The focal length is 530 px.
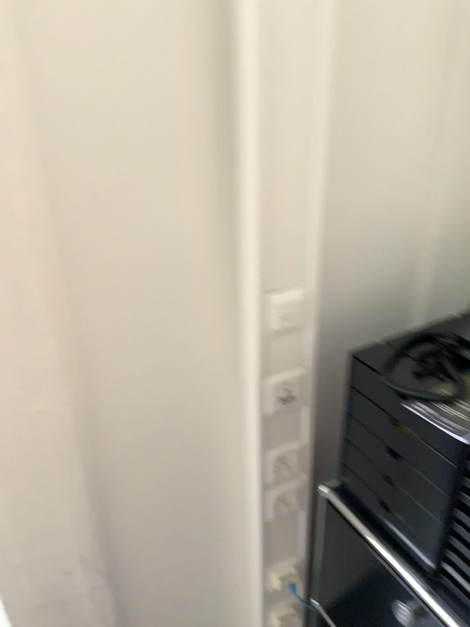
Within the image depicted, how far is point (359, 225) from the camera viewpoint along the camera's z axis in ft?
3.27

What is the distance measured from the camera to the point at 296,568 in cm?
121

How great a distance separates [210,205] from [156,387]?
0.35m

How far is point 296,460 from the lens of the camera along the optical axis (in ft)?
3.60

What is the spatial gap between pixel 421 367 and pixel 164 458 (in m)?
0.52

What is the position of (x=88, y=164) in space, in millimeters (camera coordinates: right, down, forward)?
(-210, -205, 759)

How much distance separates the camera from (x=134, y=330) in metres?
0.90

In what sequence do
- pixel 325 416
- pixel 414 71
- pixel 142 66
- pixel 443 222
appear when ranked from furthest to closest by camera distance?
1. pixel 325 416
2. pixel 443 222
3. pixel 414 71
4. pixel 142 66

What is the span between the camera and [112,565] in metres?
1.11

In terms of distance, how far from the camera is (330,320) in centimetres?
104

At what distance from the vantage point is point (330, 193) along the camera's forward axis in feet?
3.00

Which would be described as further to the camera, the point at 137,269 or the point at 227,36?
the point at 137,269

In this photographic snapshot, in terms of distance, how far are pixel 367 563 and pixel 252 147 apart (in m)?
0.90

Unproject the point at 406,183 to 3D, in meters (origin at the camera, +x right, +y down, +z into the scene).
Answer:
(0.33, -0.23, 1.00)

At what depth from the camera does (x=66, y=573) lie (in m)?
1.03

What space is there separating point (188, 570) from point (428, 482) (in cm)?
64

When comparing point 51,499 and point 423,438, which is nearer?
point 423,438

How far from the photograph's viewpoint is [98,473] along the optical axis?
980 millimetres

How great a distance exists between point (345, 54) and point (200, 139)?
10.5 inches

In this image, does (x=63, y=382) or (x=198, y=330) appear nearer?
(x=63, y=382)

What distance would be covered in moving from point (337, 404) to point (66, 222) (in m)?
0.70

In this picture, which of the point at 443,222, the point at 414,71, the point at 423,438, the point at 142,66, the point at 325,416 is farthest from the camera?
the point at 325,416

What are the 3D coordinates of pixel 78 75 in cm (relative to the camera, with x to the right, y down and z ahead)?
(-21, -31, 71)
